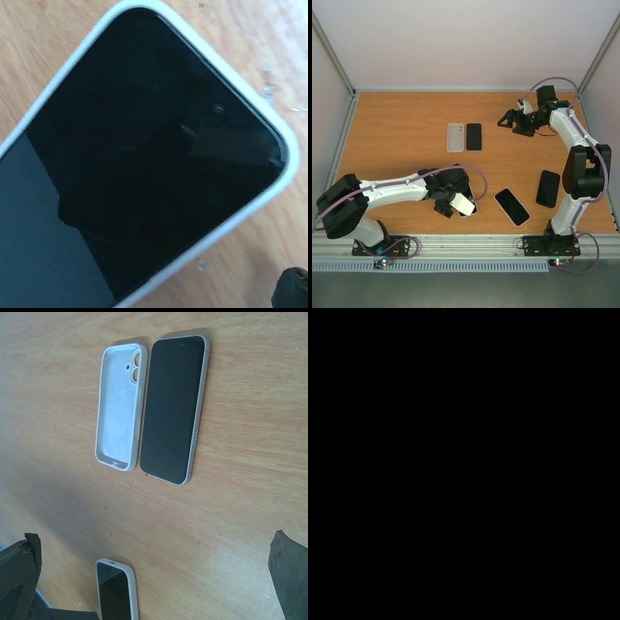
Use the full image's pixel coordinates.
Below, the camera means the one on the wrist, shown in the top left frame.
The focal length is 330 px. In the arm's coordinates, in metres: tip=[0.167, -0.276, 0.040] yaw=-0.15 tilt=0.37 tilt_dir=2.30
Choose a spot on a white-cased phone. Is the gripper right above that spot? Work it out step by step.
White-cased phone: pixel (112, 180)
Going straight down, the gripper lands at: (143, 244)
Error right in the image ≈ -0.012 m
Error up in the image ≈ 0.024 m
Image right, in the arm's axes = (cos(yaw), sin(yaw)) = (cos(-0.15), sin(-0.15)) = (0.989, -0.149)
Image up, in the arm's axes = (-sin(yaw), cos(yaw)) = (0.149, 0.989)
Move = error right · image right + error up · image up = -0.012 · (0.989, -0.149) + 0.024 · (0.149, 0.989) = (-0.008, 0.026) m
New position = tip + move = (0.167, -0.276) + (-0.008, 0.026) = (0.159, -0.250) m
Distance to move = √((-0.008)² + 0.026²) = 0.027 m
Lined up (within 0.02 m)? 0.027 ≥ 0.02, so no
